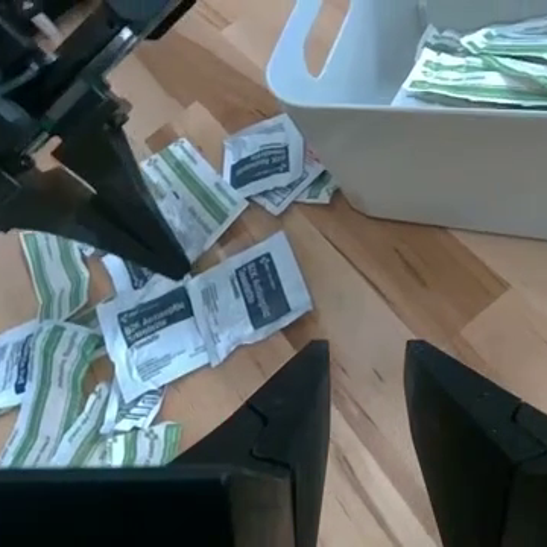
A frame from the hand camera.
Imagine a barrier running down the right edge of the frame. Which would be nearer to it sideways, the white wipe packet at column 251, row 298 or the green-and-white strip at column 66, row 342?
a: the green-and-white strip
b: the white wipe packet
b
Using column numbers that increase to the right, is the column of the thin white packet at column 154, row 339 the bigger number compared with the green-and-white strip?
a: yes
b: no
a
Which is nearer the right edge of the frame, the thin white packet at column 154, row 339 or the white wipe packet at column 251, row 298?
a: the white wipe packet
b: the thin white packet
a
